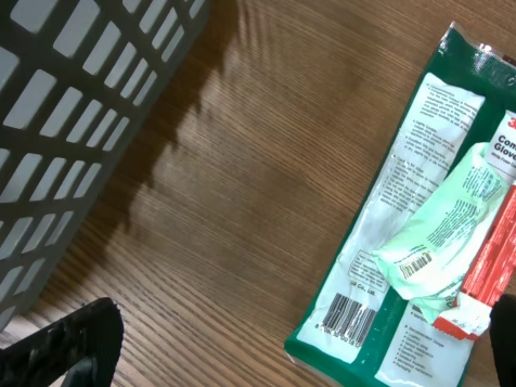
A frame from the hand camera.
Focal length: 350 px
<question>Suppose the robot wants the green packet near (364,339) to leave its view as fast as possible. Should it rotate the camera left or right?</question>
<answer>Left</answer>
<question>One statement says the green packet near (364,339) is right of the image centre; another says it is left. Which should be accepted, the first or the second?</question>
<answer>The first</answer>
